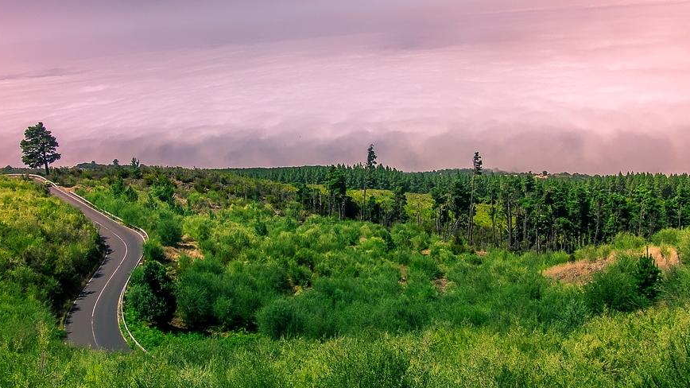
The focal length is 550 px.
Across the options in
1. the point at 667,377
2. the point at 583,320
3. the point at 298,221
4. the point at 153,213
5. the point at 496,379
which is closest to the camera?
the point at 667,377

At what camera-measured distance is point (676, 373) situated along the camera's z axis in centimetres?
740

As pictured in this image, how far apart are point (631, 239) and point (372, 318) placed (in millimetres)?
23113

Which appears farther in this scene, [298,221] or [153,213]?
[298,221]

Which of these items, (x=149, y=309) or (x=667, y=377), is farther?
(x=149, y=309)

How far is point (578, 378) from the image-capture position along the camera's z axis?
1498 cm

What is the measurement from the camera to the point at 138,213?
51983mm

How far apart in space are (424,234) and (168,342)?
43.6 metres

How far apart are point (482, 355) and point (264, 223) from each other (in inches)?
1563

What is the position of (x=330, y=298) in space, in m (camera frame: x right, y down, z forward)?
(-1.26, 7.46, 38.37)

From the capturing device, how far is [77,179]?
7393cm

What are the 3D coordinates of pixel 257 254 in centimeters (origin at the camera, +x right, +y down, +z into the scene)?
(-756, 526, 4568)

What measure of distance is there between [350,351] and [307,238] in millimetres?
40378

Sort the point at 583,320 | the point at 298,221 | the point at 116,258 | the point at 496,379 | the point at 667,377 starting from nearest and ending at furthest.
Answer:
the point at 667,377, the point at 496,379, the point at 583,320, the point at 116,258, the point at 298,221

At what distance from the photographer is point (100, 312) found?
33111 millimetres

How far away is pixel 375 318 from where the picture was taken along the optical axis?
3333cm

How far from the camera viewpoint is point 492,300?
3703 centimetres

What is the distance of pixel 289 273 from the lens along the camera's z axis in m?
43.5

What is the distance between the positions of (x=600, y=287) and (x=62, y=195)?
2226 inches

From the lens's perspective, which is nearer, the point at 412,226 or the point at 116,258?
the point at 116,258

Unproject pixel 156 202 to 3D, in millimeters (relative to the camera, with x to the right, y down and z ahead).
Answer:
(-21034, 1125, 59309)

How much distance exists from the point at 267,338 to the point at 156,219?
74.8 feet

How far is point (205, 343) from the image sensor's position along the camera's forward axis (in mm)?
27611
